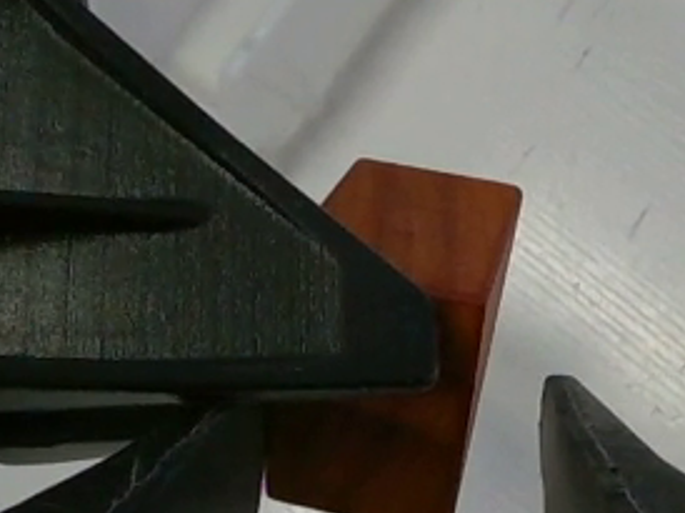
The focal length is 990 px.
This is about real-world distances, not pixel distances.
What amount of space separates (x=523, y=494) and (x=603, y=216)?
130 millimetres

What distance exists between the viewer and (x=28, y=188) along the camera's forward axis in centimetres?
13.0

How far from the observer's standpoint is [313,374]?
4.80 inches

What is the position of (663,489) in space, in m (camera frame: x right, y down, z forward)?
(0.032, 0.023, 0.095)

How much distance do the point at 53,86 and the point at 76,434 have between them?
0.056m

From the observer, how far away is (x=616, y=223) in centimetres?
43.7

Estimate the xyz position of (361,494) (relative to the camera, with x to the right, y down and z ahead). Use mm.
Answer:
(3, 35, 143)

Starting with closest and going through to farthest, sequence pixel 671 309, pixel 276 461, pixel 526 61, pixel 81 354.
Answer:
pixel 81 354
pixel 276 461
pixel 671 309
pixel 526 61

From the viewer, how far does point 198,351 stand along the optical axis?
123 millimetres

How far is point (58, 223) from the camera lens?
0.419ft

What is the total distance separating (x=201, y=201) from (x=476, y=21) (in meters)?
0.392

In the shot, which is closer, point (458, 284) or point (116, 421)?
point (458, 284)

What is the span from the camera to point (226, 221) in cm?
12.8

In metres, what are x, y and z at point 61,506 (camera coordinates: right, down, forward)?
(-0.027, 0.024, 0.096)

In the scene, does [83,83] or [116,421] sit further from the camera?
[116,421]

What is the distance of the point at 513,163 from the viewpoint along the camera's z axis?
18.30 inches

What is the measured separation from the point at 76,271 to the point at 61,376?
14mm

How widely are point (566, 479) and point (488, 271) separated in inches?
1.31

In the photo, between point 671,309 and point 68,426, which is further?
point 671,309

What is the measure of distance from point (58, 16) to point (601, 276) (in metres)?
0.340

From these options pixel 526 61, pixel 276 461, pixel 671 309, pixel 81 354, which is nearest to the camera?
pixel 81 354

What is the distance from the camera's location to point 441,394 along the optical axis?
0.451 feet

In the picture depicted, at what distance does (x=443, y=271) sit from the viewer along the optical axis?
136 mm
